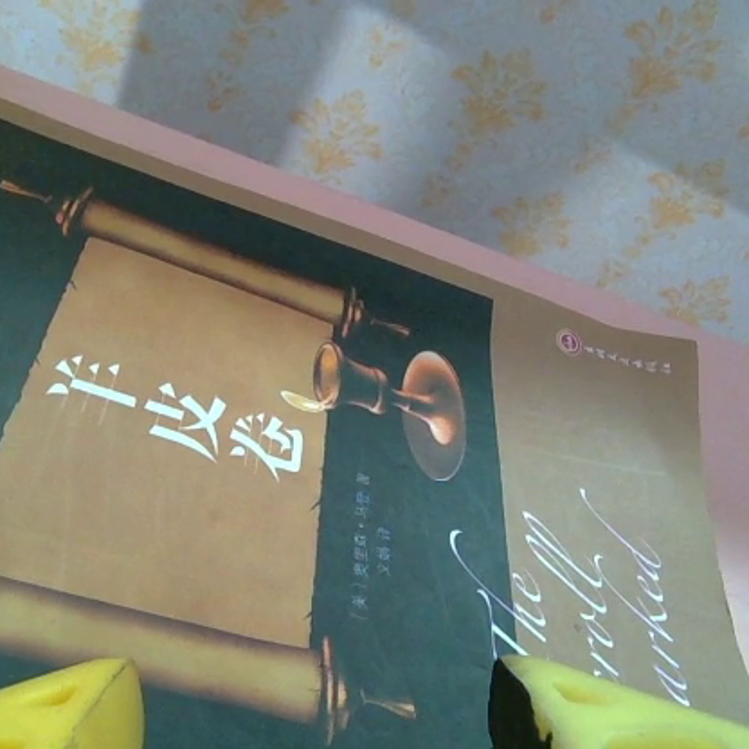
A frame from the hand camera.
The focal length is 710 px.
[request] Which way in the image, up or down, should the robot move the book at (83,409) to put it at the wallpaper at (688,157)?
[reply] up
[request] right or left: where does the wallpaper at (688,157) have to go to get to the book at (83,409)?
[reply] left
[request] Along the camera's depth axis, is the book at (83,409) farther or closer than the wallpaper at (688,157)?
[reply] closer
